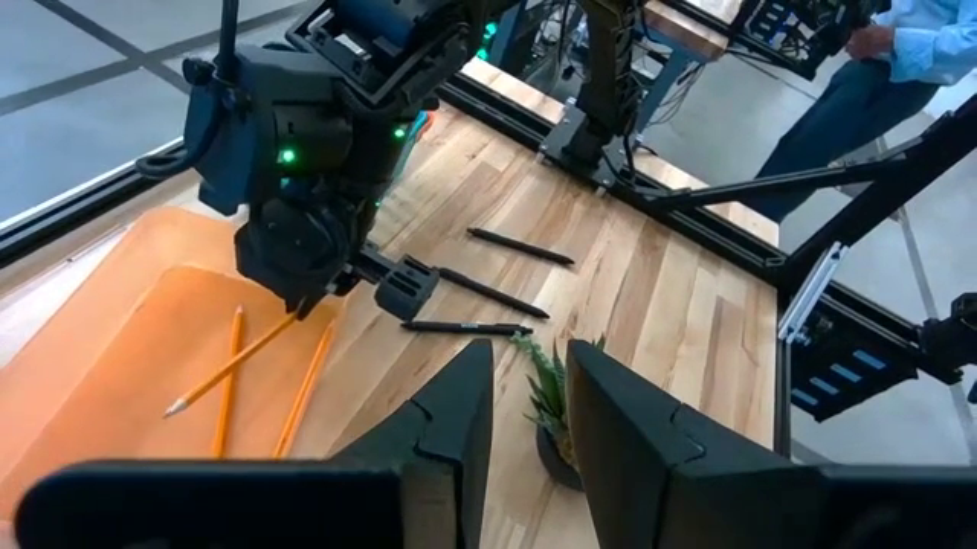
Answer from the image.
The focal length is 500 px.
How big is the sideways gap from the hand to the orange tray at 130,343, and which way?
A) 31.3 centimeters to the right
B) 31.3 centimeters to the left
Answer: B
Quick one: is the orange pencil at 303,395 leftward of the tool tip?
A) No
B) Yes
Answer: B
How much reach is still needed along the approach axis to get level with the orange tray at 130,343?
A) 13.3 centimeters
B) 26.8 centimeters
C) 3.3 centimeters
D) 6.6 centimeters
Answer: B
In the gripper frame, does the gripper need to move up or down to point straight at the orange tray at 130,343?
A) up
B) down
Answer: B
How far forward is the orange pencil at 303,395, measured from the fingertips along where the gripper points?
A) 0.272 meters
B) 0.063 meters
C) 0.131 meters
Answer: A
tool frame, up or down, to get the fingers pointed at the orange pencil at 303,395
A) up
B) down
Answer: B
